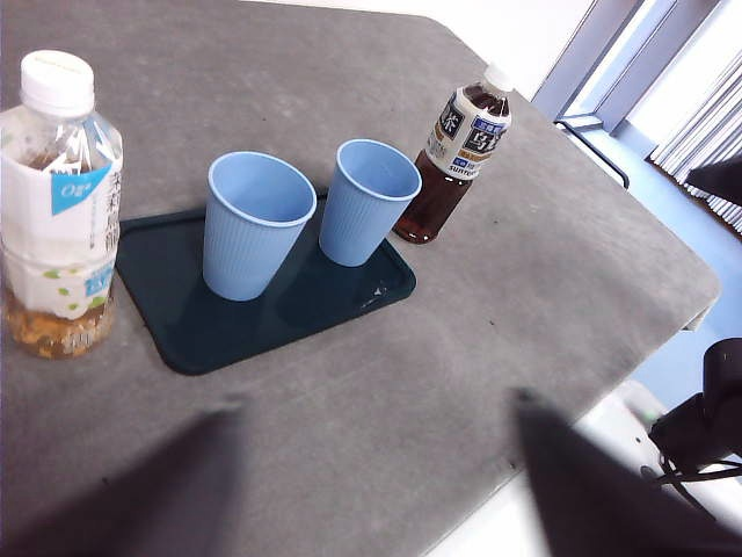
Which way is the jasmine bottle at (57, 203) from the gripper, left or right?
Left.
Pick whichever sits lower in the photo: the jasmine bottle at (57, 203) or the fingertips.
The fingertips.
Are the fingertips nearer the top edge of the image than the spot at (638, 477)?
Yes.
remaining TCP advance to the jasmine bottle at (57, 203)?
~163 millimeters.
